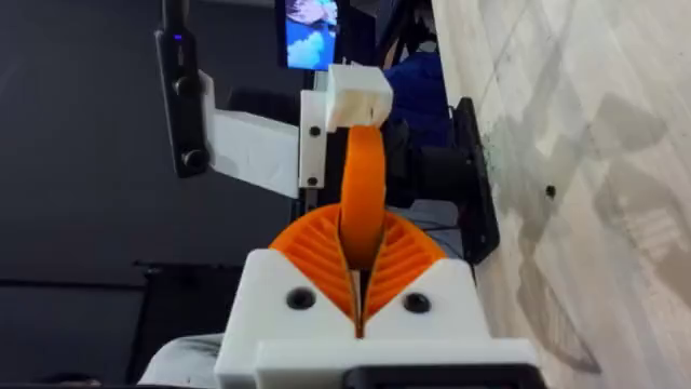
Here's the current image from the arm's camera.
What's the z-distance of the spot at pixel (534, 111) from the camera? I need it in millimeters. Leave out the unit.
347
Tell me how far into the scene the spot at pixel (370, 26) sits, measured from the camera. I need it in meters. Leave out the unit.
1.937
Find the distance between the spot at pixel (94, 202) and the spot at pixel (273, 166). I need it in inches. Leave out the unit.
57.8
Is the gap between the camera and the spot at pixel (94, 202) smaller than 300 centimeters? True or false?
true
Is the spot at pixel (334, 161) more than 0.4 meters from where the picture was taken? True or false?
false
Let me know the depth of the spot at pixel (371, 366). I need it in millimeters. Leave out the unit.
101
